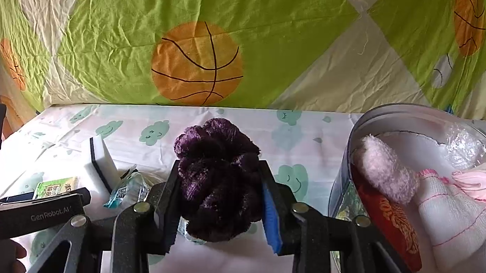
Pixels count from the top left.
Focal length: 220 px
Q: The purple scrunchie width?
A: 0.039 m.
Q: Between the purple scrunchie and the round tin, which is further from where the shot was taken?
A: The round tin.
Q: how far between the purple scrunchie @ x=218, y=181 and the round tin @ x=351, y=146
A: 0.132 m.
